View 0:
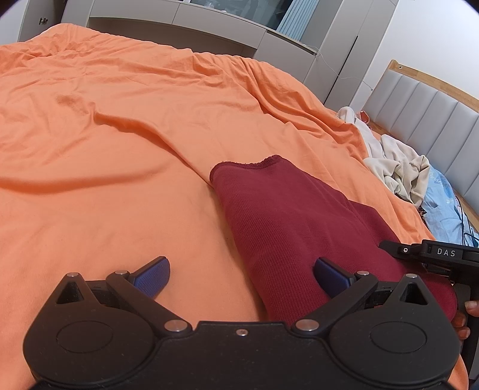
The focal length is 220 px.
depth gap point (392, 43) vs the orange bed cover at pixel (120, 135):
97 centimetres
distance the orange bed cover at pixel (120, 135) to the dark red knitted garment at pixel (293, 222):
27 centimetres
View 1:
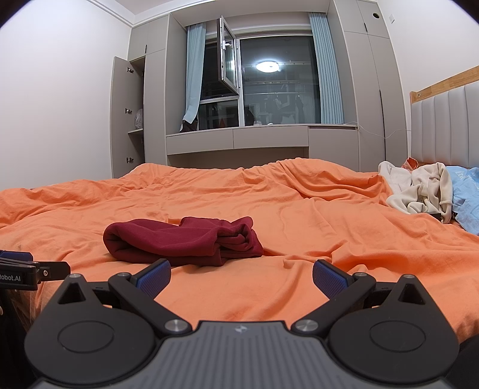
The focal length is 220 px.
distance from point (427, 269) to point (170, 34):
284 centimetres
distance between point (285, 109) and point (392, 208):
244 centimetres
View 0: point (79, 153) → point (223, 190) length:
20 centimetres
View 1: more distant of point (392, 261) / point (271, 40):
point (271, 40)
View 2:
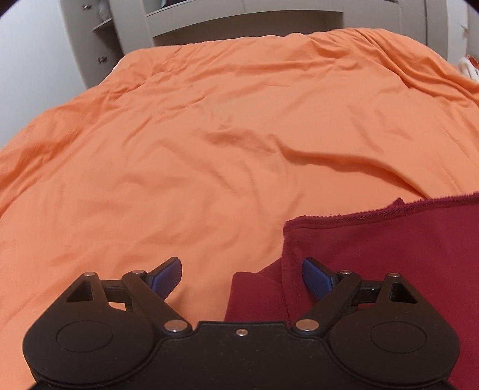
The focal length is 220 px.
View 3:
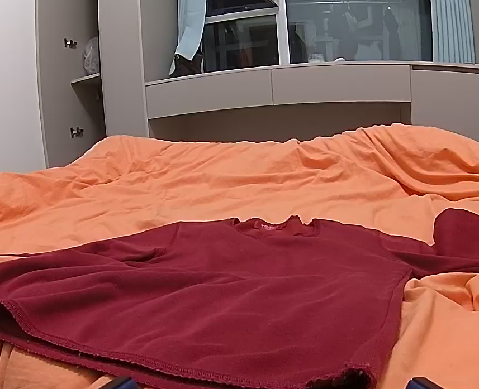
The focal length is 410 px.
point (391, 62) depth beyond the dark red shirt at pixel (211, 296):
152 centimetres
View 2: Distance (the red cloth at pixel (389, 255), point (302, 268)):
8 centimetres
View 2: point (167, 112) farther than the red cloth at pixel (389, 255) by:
33 centimetres
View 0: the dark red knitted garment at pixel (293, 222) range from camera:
17 centimetres
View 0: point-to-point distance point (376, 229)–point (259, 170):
16 centimetres
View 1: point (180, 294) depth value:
22 centimetres
